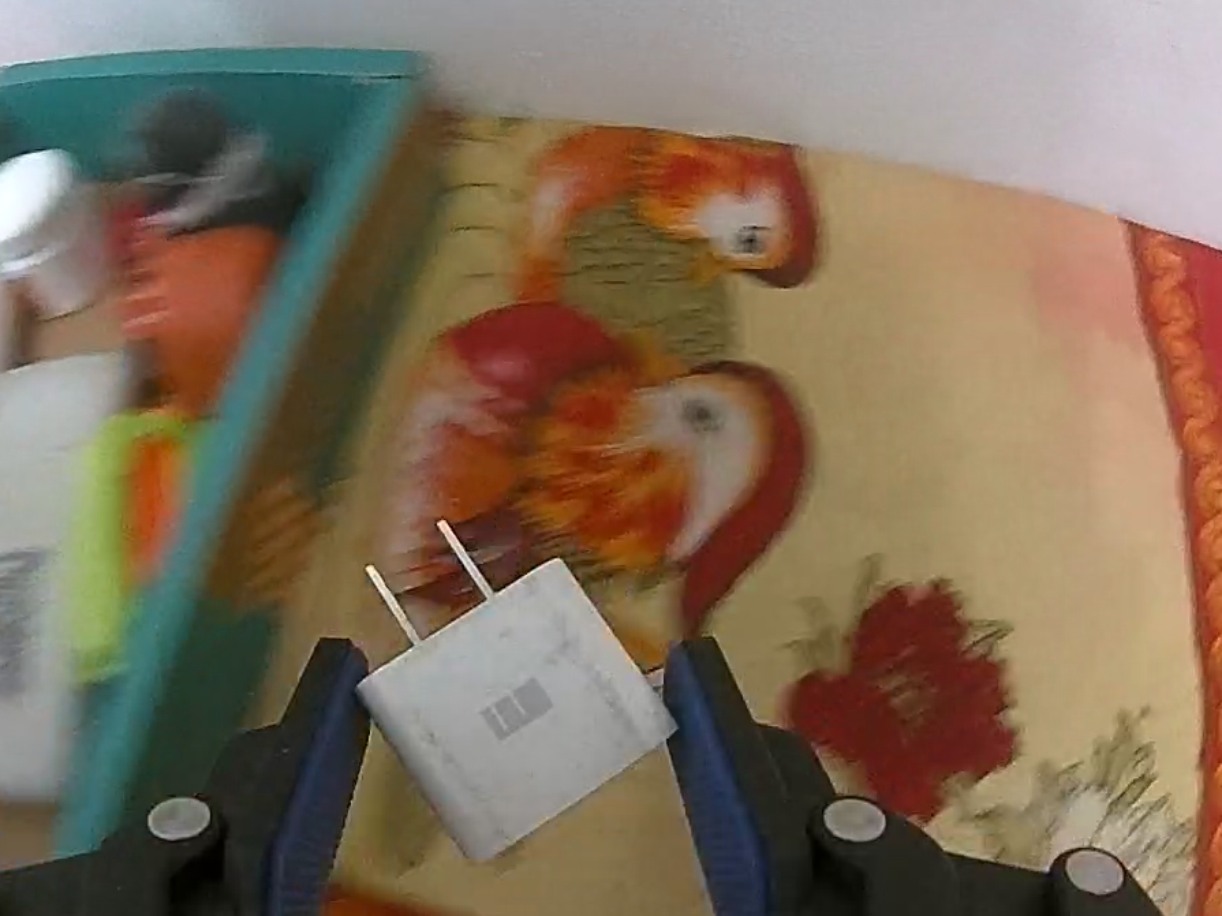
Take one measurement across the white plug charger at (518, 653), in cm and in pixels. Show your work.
Actual size ≈ 3.3 cm
Edge pixels: (389, 740), (593, 604)
Size in the image = √((593 − 389)² + (740 − 604)²) = 245 px
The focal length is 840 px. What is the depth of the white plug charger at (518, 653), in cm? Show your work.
Distance from the camera = focal length × actual size ÷ size in the image = 840 × 3.3 ÷ 245 = 11.3 cm
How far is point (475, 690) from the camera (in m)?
0.108
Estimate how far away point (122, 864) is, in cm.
6.7
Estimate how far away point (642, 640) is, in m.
0.205
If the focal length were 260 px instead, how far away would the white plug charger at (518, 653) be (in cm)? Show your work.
Distance from the camera = focal length × actual size ÷ size in the image = 260 × 3.3 ÷ 245 = 3.5 cm
